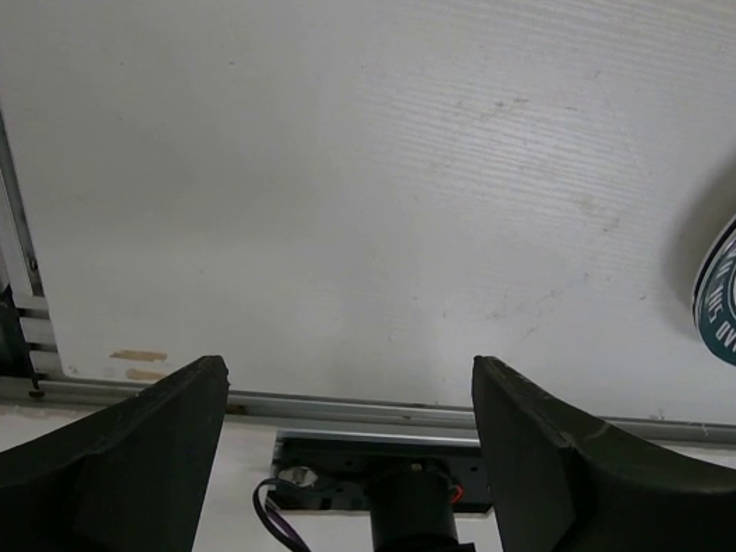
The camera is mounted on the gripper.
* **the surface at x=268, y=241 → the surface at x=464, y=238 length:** 9.8 centimeters
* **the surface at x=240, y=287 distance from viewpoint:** 29.0 centimeters
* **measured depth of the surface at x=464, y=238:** 28.0 centimeters
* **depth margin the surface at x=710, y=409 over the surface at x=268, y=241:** 13.5 centimeters
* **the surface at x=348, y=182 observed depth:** 25.3 centimeters
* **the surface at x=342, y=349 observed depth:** 32.8 centimeters
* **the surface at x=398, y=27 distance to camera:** 21.1 centimeters
